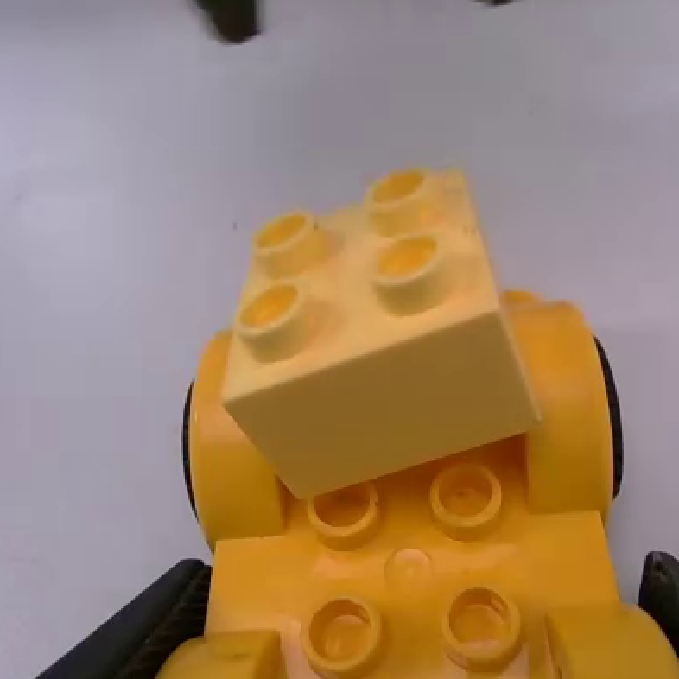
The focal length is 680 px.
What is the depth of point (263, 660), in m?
0.075
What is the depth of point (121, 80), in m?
0.208
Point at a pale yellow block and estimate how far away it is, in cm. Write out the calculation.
Location: (384, 379)
Endpoints: (225, 377), (497, 290)
Size in pixels = √((497 − 225)² + (377 − 290)²) = 286 px
Physical size ≈ 3.2 cm
Depth = focal length × physical size ÷ size in pixels = 680 × 3.2 ÷ 286 = 7.6 cm
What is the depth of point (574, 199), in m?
0.156
